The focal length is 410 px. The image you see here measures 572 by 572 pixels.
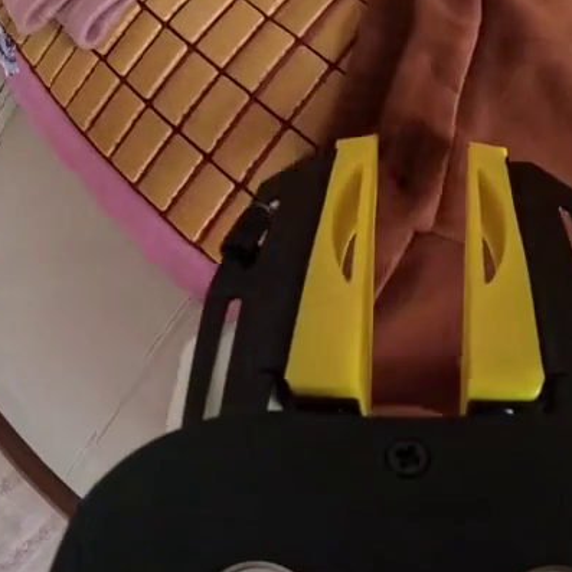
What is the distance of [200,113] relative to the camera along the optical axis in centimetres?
21.6

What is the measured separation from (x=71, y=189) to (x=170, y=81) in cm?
9.5

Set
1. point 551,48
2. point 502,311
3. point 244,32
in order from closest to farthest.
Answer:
1. point 502,311
2. point 551,48
3. point 244,32

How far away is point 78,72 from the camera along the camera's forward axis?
22.8cm

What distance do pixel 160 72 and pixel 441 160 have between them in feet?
0.55

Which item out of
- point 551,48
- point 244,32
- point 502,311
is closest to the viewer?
point 502,311

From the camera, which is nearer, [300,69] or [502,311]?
[502,311]

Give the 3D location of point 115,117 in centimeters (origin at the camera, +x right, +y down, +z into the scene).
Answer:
(-10.7, -9.0, 22.7)

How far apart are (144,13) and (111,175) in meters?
0.10

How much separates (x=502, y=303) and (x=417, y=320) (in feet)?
0.41

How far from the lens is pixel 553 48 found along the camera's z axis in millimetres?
147

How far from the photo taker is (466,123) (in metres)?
0.17

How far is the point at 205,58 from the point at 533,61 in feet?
0.61

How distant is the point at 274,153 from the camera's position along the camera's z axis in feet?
0.69

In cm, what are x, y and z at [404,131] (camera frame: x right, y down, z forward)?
(5.4, -7.2, 17.6)

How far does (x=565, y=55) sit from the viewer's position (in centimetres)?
14.7

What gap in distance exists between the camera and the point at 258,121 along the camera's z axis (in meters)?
0.21

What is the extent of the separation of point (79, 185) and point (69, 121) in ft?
0.13

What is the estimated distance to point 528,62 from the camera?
15.4cm

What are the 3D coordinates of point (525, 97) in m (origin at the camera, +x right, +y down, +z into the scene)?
(0.117, -0.090, 0.160)

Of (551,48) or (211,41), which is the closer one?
(551,48)

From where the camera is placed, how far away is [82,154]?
0.782 ft

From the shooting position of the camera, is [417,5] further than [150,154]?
No
